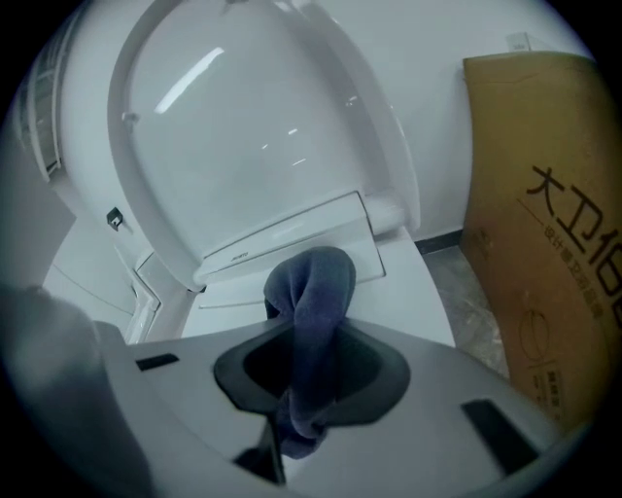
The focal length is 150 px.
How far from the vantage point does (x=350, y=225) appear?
0.471ft

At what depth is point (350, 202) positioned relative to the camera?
0.16 metres

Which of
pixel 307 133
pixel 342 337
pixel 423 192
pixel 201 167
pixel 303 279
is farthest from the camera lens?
pixel 423 192

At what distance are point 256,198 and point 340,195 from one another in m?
0.11

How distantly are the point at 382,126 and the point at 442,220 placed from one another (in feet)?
1.61

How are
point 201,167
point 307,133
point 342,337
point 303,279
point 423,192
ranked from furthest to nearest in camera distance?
point 423,192, point 201,167, point 307,133, point 303,279, point 342,337

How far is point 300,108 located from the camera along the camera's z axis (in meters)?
0.12

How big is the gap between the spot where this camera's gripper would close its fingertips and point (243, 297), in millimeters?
120

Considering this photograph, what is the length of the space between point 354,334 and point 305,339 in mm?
32

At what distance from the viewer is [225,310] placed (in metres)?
0.18

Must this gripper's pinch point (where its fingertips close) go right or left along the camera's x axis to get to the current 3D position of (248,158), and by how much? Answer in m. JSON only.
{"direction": "left", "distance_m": 0.073}

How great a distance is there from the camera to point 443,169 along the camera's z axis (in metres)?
0.31

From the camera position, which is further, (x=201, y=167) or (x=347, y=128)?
(x=201, y=167)

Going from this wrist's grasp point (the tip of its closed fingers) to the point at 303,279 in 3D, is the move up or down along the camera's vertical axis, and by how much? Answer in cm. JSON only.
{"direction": "up", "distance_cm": 2.6}

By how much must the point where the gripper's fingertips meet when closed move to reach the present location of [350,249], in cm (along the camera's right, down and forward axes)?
(4.2, -4.7, 4.2)

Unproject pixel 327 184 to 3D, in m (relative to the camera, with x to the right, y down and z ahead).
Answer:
(0.013, -0.068, 0.161)

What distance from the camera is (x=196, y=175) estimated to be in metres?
0.17

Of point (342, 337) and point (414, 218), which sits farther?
point (414, 218)

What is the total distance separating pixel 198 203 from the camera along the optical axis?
0.19m

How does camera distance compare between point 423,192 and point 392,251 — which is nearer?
point 392,251

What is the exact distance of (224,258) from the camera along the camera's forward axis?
0.21 meters

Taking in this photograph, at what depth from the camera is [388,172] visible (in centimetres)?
12.9

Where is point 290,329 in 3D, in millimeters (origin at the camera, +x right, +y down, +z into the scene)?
(-16, 54, 84)

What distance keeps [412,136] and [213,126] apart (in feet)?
1.36

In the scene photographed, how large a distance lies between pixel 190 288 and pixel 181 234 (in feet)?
0.35

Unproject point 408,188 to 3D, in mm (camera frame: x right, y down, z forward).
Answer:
(78, -47, 108)

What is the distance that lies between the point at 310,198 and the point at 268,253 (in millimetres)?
84
